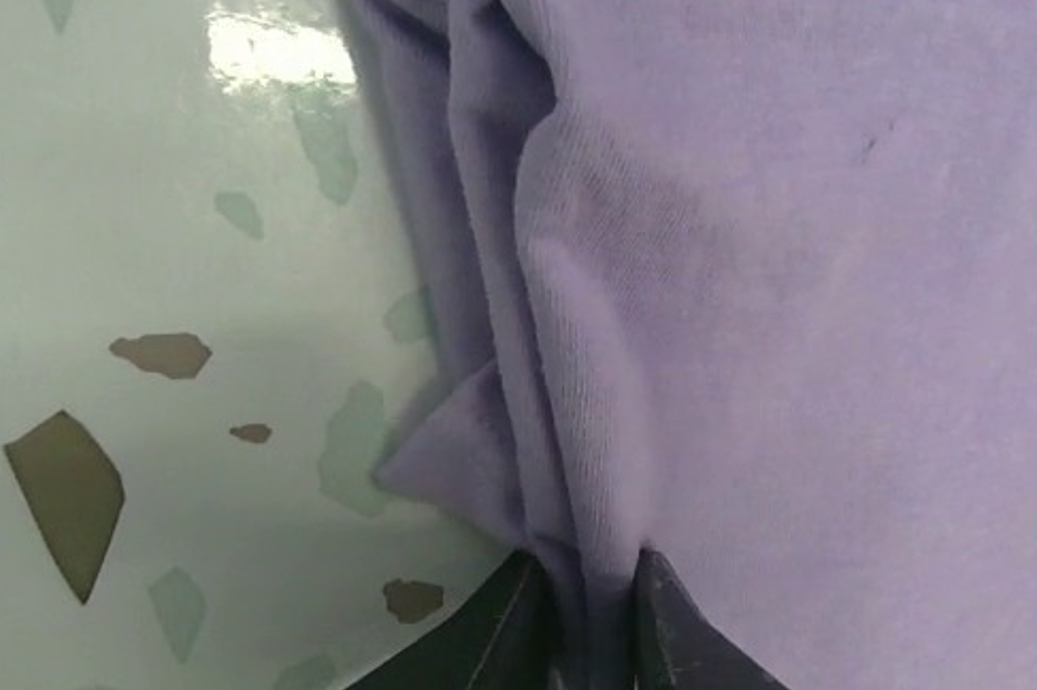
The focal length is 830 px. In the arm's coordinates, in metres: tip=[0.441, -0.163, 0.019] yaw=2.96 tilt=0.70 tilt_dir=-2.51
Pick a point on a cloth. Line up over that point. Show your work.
Cloth: at (865, 260)
Where the gripper would land: (570, 545)
Offset right in the picture ≈ 0.049 m
Offset up in the picture ≈ 0.052 m
Picture right, in the arm's axes = (cos(yaw), sin(yaw)) = (cos(2.96), sin(2.96)) = (-0.984, 0.181)
Picture up, in the arm's axes = (-sin(yaw), cos(yaw)) = (-0.181, -0.984)
Move = offset right · picture right + offset up · picture up = 0.049 · (-0.984, 0.181) + 0.052 · (-0.181, -0.984) = (-0.058, -0.042) m
New position = tip + move = (0.441, -0.163) + (-0.058, -0.042) = (0.383, -0.205) m
Length of the move = √((-0.058)² + (-0.042)²) = 0.072 m
Lined up already (within 0.02 m)? 0.072 ≥ 0.02, so no
